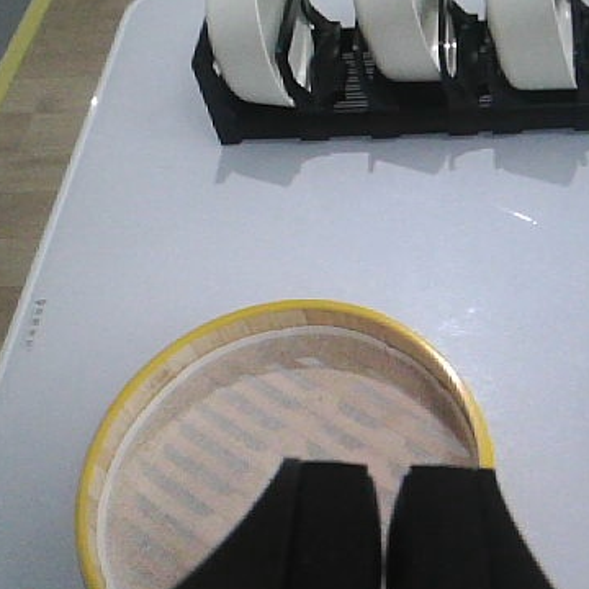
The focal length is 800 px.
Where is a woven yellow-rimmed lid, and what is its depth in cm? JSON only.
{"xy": [308, 378], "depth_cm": 49.2}
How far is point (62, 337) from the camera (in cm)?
56.6
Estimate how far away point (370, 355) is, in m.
0.488
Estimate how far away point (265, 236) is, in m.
0.594
